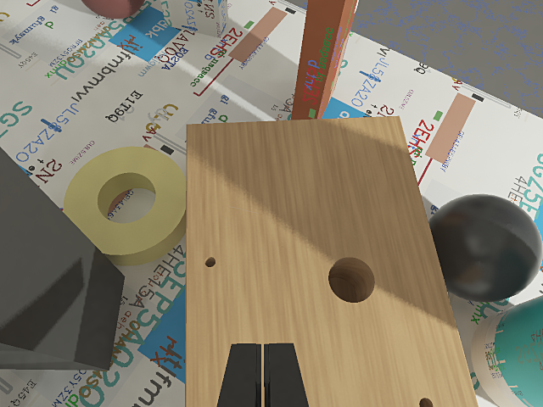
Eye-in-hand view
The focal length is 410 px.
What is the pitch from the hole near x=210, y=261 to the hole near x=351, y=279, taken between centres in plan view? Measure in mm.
57 mm.
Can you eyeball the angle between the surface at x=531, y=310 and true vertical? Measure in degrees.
0°.
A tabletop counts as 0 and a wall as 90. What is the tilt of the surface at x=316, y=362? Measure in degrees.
0°.
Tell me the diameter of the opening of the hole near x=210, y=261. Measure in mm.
4 mm.
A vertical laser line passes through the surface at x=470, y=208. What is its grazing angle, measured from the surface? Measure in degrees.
52°.
